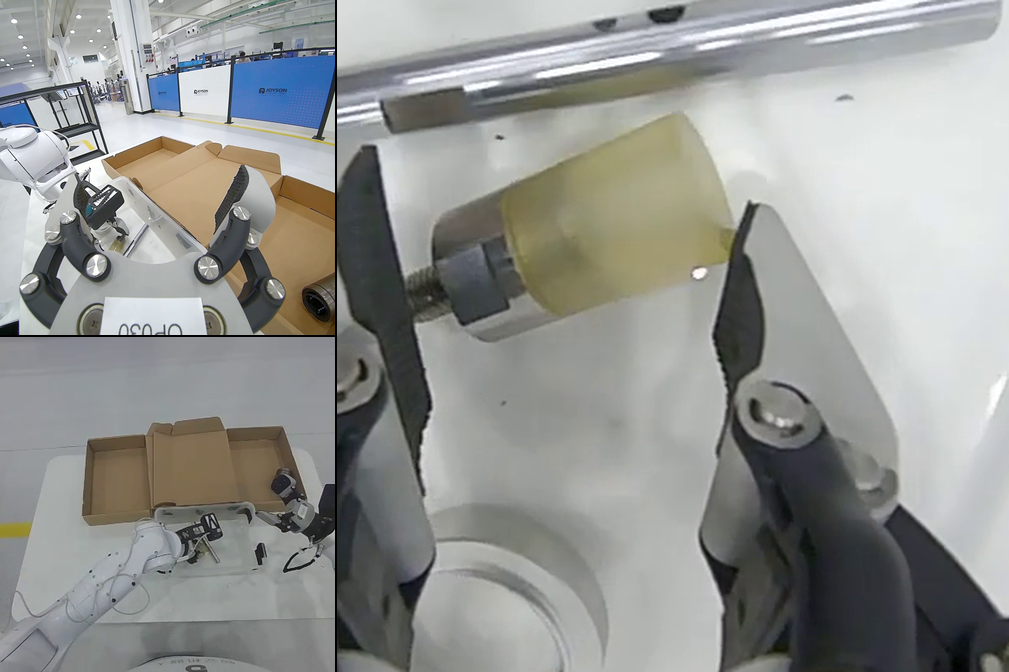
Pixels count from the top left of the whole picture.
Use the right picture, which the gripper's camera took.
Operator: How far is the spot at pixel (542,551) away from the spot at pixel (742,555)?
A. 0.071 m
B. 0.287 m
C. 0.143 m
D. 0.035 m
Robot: A
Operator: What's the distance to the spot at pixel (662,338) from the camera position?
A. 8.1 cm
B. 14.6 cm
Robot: B
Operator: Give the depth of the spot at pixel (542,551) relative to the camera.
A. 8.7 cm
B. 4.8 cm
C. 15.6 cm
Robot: C
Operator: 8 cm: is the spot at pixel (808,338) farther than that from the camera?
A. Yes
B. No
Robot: A
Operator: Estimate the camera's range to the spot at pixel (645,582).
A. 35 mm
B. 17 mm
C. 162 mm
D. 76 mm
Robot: C
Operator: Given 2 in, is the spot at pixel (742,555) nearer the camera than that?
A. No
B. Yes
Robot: A
